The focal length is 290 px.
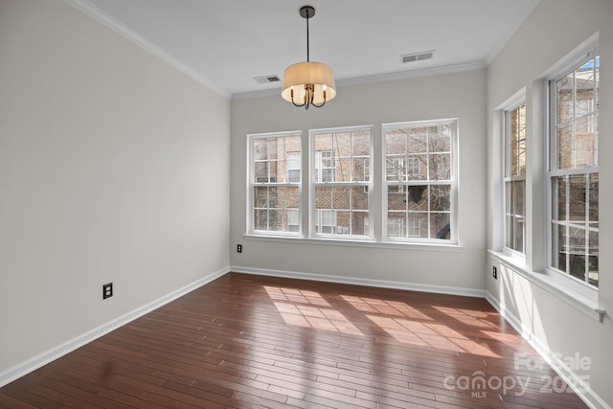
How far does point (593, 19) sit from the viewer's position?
1762mm

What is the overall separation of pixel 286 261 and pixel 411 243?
1777 mm

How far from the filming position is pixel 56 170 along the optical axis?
7.24 ft

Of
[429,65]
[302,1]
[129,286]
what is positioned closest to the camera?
[302,1]

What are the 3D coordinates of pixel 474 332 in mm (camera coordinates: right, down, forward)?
(1513, 1155, 2629)

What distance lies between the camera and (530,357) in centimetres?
223

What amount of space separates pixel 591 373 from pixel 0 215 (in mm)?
3832

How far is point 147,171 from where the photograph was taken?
10.0 ft

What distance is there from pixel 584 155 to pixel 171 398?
123 inches

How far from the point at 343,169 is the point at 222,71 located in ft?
6.63

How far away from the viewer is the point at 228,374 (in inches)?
79.9

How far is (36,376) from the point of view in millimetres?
2014

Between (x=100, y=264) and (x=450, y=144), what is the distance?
13.2 feet

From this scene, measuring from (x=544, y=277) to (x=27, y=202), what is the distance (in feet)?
12.7

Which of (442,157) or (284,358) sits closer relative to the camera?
(284,358)

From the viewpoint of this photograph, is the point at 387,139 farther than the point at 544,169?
Yes

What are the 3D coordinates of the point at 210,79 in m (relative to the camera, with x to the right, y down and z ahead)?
(-1.30, -1.69, 3.93)

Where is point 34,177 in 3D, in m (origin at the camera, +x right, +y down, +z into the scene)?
(-1.93, -0.19, 2.07)

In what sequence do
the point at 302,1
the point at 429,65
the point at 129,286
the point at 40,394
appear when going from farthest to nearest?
the point at 429,65 → the point at 129,286 → the point at 302,1 → the point at 40,394

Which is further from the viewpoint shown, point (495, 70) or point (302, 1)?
point (495, 70)

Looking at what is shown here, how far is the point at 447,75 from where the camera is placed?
11.8ft

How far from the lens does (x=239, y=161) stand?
457 centimetres

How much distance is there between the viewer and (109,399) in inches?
70.2
